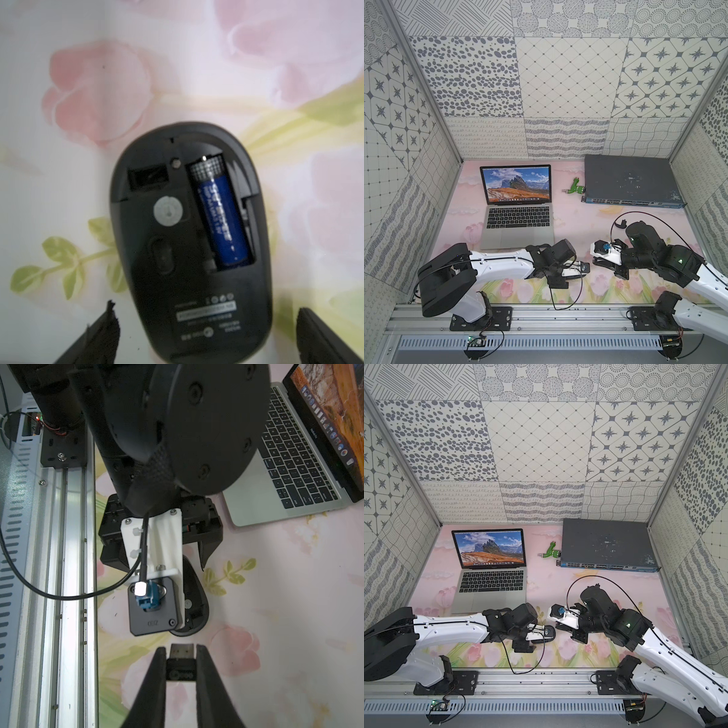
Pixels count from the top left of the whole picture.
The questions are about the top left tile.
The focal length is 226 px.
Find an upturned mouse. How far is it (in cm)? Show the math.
Position in the image: (186, 242)
Edge pixels: (121, 261), (267, 233)
Apparent size = √((267 − 121)² + (261 − 233)²) = 149 px
Physical size ≈ 5.7 cm
Distance = focal length × physical size ÷ apparent size = 226 × 5.7 ÷ 149 = 8.6 cm
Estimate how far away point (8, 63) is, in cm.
13.2
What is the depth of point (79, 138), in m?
0.123
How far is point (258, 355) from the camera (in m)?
0.108
